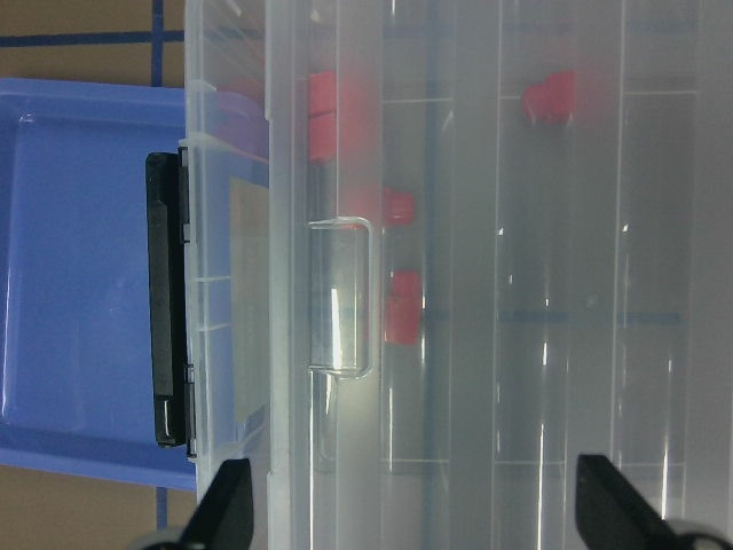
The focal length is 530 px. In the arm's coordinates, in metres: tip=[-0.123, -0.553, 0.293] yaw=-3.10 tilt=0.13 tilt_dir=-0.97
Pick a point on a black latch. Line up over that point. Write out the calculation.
Black latch: at (166, 169)
Where the gripper would land: (410, 343)
Gap right in the image ≈ -0.137 m
Gap up in the image ≈ 0.122 m
Image right, in the arm's axes = (cos(yaw), sin(yaw)) = (cos(-3.10), sin(-3.10)) = (-0.999, -0.042)
Image up, in the arm's axes = (-sin(yaw), cos(yaw)) = (0.042, -0.999)
Move = gap right * image right + gap up * image up = -0.137 * (-0.999, -0.042) + 0.122 * (0.042, -0.999) = (0.142, -0.116) m
Target = tip + move = (-0.123, -0.553) + (0.142, -0.116) = (0.019, -0.669) m
Length of the move = sqrt(0.142^2 + (-0.116)^2) = 0.183 m
Already lined up (within 0.02 m)? 0.183 >= 0.02, so no
